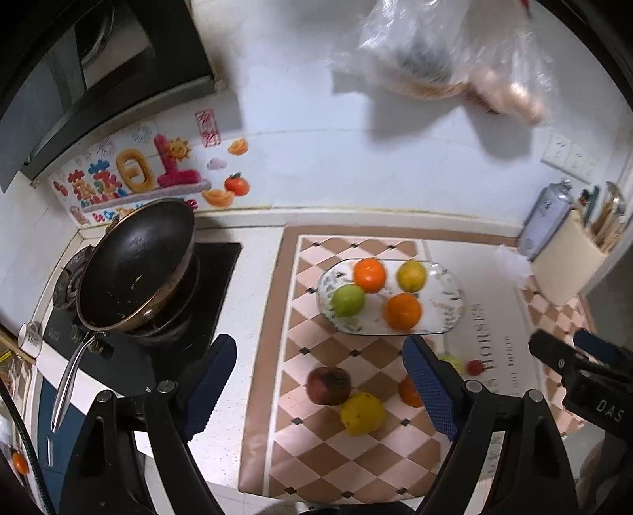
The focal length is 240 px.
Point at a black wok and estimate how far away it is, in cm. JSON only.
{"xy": [135, 266], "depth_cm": 42.7}
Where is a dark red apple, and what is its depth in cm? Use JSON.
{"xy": [328, 385], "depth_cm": 29.6}
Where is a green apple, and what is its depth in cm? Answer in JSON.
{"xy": [348, 300], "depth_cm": 38.3}
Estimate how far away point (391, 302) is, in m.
0.384
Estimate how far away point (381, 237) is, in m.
0.535
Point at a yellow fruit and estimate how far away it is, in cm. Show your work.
Location: (412, 275)
Opposite edges: (399, 287), (424, 266)
Size in pixels = √((424 - 399)² + (287 - 266)²) = 33 px
True size ≈ 5.8 cm
Distance = focal length · true size / size in pixels = 240 · 5.8 / 33 = 42.2 cm
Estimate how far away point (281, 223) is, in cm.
56.4
